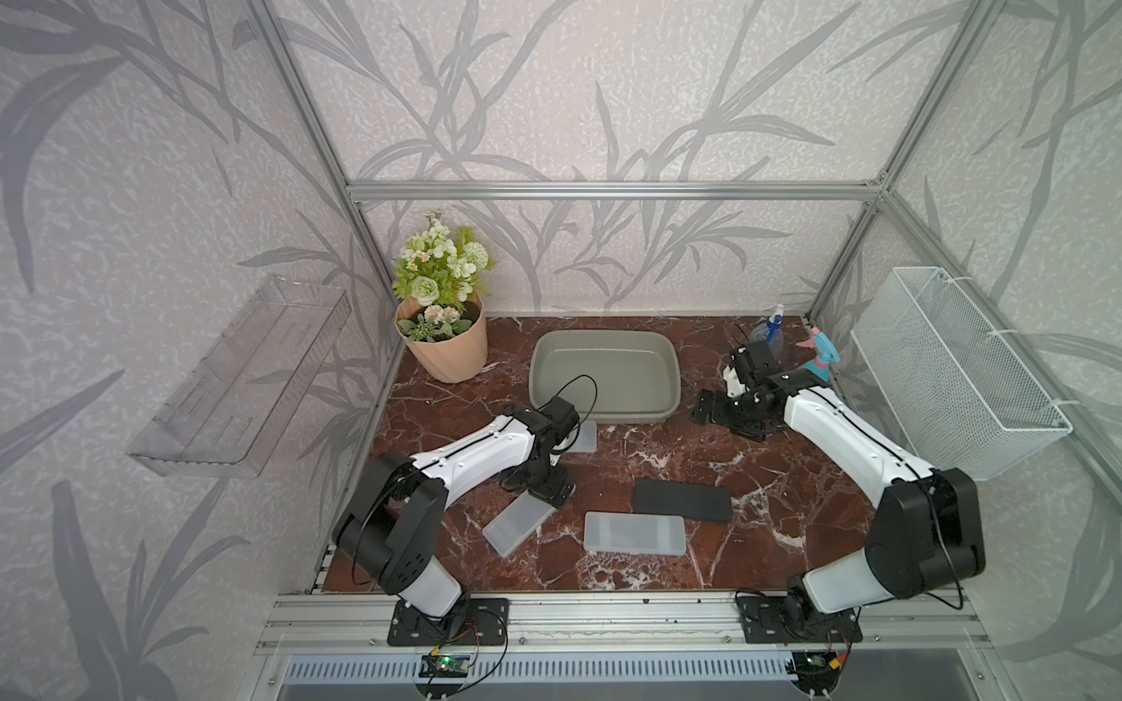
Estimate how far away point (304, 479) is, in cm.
86.0
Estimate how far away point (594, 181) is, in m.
0.968
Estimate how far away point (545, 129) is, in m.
0.886
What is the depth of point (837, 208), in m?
1.027
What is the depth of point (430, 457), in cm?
50.3
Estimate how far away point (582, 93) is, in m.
0.835
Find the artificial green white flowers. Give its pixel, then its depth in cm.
(437, 272), 91.9 cm
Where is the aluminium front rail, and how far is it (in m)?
(359, 624), 0.759 m
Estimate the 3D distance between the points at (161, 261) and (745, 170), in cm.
103.5
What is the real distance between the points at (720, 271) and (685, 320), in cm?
16.2
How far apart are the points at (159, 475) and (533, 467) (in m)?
0.497
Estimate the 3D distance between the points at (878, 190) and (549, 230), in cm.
75.2
